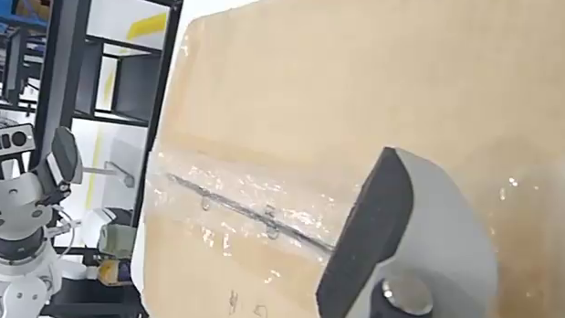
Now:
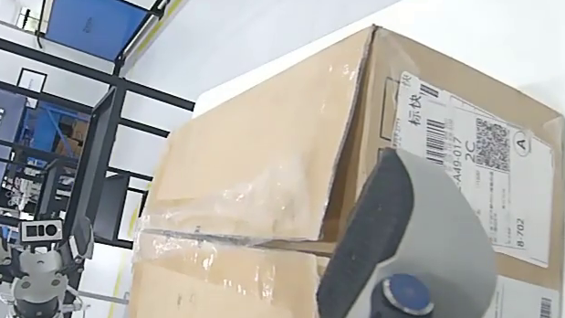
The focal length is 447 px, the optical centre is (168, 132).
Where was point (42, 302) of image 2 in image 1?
[23, 237]
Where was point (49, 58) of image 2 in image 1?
out of view
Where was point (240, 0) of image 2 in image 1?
out of view
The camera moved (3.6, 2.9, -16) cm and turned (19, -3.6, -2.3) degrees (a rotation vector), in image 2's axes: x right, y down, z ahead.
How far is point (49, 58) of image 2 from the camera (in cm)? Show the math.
In image 1: out of view, so can't triangulate
Depth ~ 101.3 cm
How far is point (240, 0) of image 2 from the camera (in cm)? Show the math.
In image 1: out of view, so can't triangulate
Depth ~ 240.9 cm
